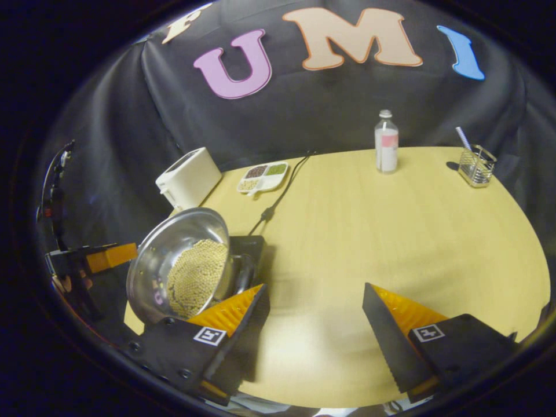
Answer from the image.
The depth of the counter at (407, 231) is 29 cm.
From the look of it, point (381, 213) is 34 cm from the camera.
The induction cooktop at (247, 249) is at a depth of 33 cm.
